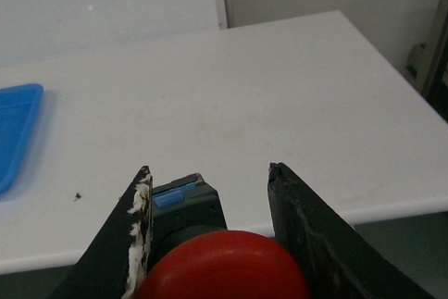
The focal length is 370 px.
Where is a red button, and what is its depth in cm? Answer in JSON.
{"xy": [223, 272], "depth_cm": 6.6}
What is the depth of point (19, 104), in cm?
69.6
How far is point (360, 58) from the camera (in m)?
0.669
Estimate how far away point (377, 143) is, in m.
0.512
